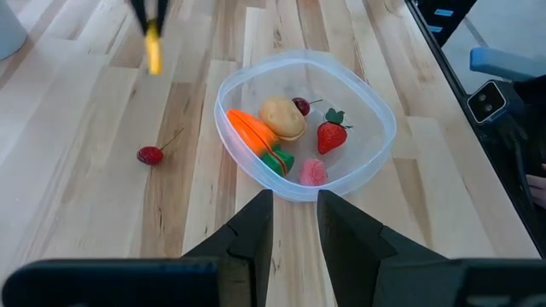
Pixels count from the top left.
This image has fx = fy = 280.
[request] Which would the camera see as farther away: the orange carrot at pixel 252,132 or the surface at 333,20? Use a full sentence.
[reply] Of the orange carrot at pixel 252,132 and the surface at 333,20, the camera is farther from the surface at 333,20.
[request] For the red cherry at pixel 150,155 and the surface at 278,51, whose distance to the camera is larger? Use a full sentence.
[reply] Checking the red cherry at pixel 150,155 against the surface at 278,51, the farther from the camera turns out to be the surface at 278,51.
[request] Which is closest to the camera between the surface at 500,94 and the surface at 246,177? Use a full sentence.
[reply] Weighing the surface at 500,94 against the surface at 246,177 for camera distance, the nearer is the surface at 246,177.
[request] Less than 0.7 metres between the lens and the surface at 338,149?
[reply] yep
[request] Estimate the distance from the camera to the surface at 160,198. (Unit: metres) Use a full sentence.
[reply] The picture puts the surface at 160,198 at a depth of 0.267 metres.
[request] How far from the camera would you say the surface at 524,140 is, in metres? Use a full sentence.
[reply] The distance between the lens and the surface at 524,140 is 0.327 metres.
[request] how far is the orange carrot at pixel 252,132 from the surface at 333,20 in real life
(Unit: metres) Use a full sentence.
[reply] From the surface at 333,20 to the orange carrot at pixel 252,132 it is 0.324 metres.
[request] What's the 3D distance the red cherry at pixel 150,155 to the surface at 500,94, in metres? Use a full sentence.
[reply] distance from the red cherry at pixel 150,155 to the surface at 500,94 is roughly 0.416 metres
